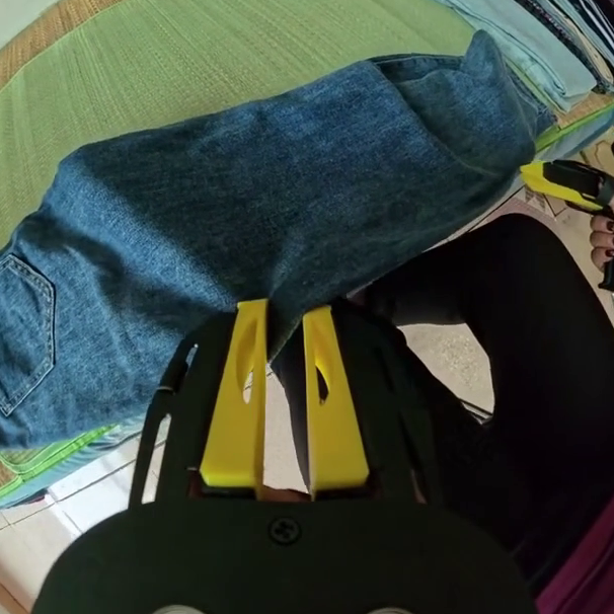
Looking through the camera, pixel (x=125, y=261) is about 14.1 in away.
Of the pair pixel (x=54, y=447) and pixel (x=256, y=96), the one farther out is pixel (x=256, y=96).
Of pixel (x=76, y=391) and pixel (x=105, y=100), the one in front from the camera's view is pixel (x=76, y=391).
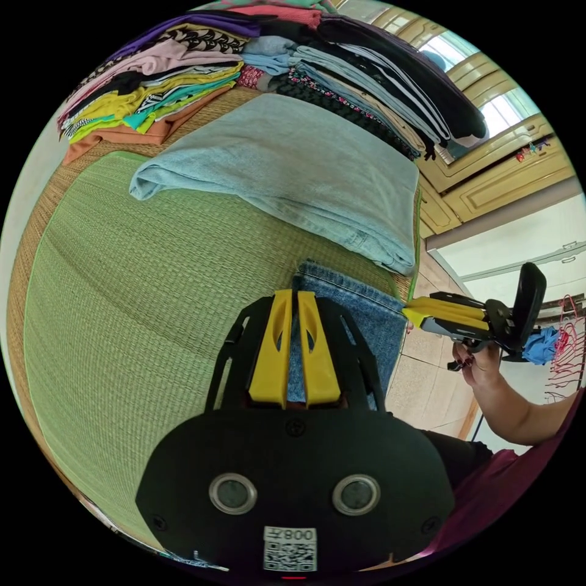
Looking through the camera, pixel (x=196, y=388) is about 10.6 in away.
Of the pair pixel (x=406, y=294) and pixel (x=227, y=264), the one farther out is pixel (x=406, y=294).
